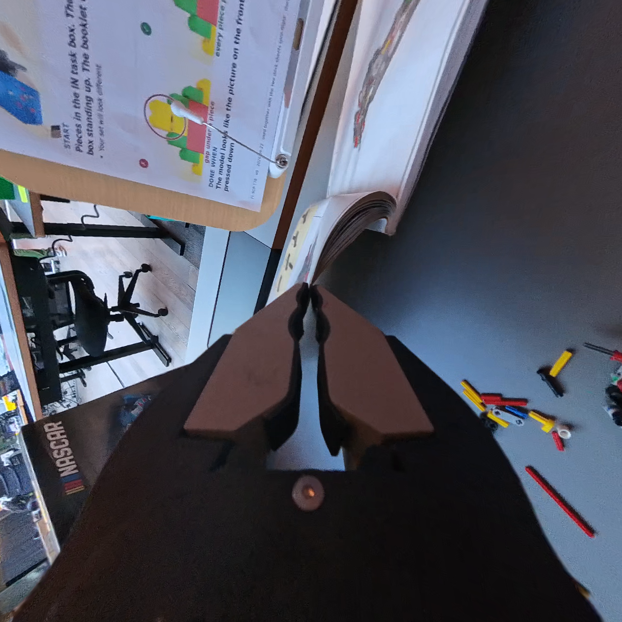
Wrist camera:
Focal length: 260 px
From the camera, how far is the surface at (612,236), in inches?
I'd say 7.2 in.
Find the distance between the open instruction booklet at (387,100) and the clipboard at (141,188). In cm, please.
Roughly 21.8 cm in a straight line.
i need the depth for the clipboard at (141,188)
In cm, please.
I'd estimate 22.8 cm.
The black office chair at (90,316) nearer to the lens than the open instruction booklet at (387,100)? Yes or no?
no
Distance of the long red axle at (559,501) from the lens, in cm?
Roughly 22.5 cm.
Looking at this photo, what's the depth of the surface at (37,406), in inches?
Its depth is about 59.3 in.
